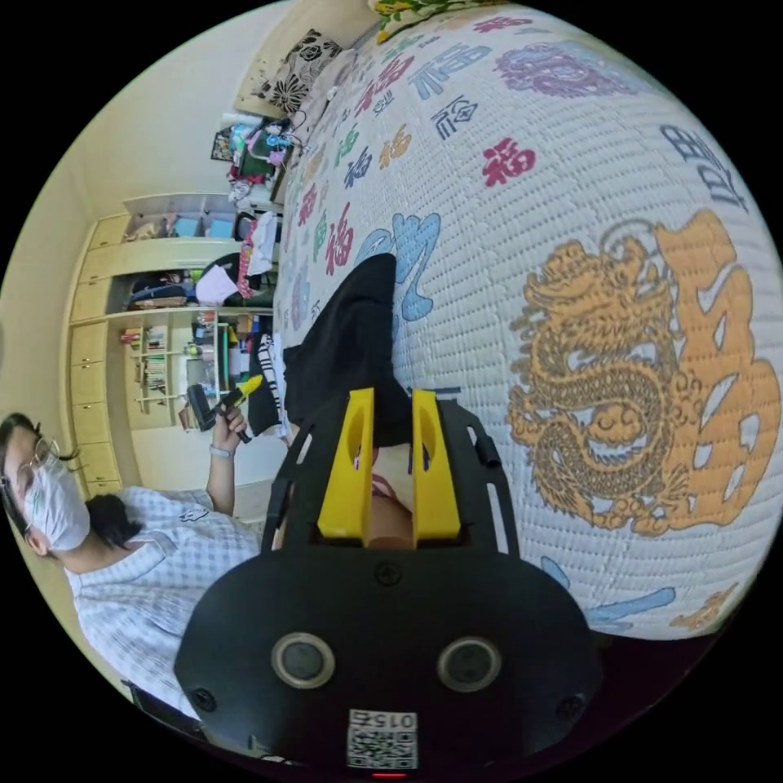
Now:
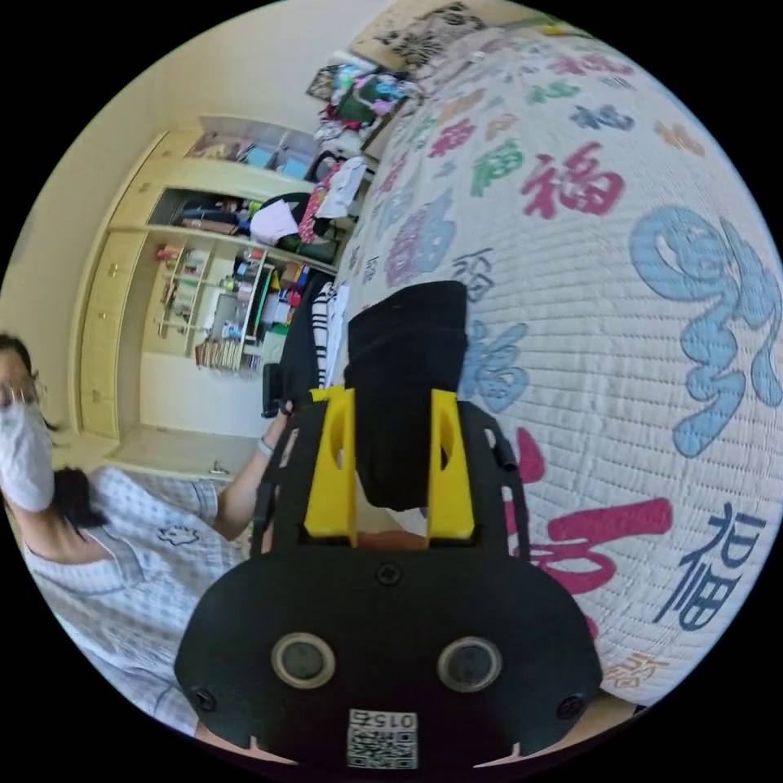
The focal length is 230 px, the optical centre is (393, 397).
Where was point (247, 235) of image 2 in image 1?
[196, 302]
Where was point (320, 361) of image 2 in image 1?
[274, 392]
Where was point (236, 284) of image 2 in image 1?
[199, 347]
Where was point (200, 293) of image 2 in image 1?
[168, 364]
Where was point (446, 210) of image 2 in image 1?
[307, 273]
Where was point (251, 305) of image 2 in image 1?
[217, 363]
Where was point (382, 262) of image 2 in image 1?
[290, 313]
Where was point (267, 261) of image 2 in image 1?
[219, 320]
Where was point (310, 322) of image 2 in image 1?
[260, 366]
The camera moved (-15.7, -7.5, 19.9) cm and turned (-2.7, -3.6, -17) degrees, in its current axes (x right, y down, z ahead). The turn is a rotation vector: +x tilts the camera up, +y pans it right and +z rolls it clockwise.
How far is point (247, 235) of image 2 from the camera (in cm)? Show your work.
In image 1: (196, 302)
Lens distortion: too large to triangulate
Estimated depth: about 166.0 cm
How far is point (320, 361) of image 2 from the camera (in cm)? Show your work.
In image 1: (274, 392)
Lens distortion: too large to triangulate
Estimated depth: about 58.7 cm
